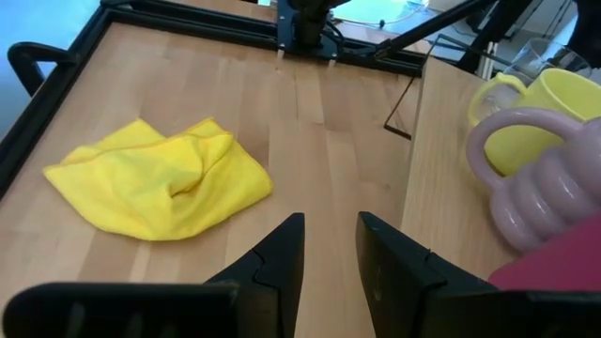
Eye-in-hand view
If you slide a sheet of paper up over the printed photo from its bottom edge, which of the yellow-green mug at pixel 516,142 or the purple mug at pixel 543,198 gets hidden first?
1. the purple mug 2. the yellow-green mug
=> 1.
Cropping away the upper part of the picture bit by bit, which of the purple mug at pixel 543,198 or the yellow-green mug at pixel 516,142 is the last to remain?
1. the yellow-green mug 2. the purple mug
=> 2.
